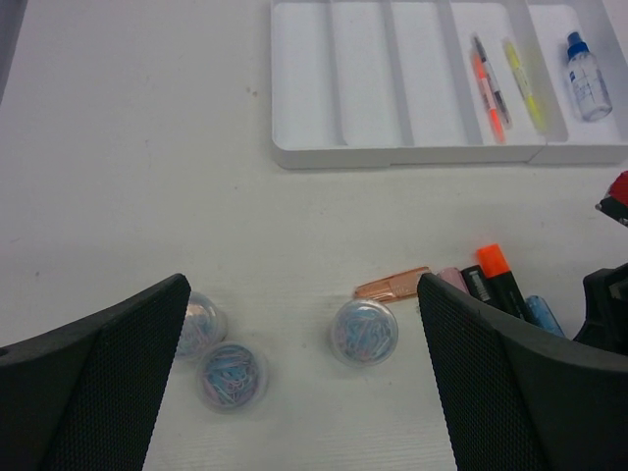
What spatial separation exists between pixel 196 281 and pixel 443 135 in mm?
332

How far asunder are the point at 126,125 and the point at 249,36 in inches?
7.85

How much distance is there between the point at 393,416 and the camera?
1.190ft

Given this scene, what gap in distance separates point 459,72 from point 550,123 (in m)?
0.129

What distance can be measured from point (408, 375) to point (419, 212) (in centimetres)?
17.6

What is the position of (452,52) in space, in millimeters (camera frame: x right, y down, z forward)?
(176, -247, 504)

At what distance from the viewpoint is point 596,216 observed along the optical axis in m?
0.443

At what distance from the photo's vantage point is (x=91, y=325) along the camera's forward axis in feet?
0.307

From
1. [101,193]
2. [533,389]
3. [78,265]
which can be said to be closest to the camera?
[533,389]

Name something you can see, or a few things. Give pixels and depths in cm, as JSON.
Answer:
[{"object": "blue-capped bottle", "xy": [586, 80], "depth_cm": 47.9}, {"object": "tray", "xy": [304, 155], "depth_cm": 41.8}]

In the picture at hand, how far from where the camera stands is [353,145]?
1.490 ft

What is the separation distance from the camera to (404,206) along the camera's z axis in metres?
0.436

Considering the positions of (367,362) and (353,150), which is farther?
(353,150)

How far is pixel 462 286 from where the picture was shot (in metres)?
0.398

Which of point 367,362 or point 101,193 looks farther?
point 101,193

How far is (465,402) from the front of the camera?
0.351 feet

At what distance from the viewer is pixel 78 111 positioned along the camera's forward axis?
1.499 ft

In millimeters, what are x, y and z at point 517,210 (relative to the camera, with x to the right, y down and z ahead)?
(229, -32, 441)
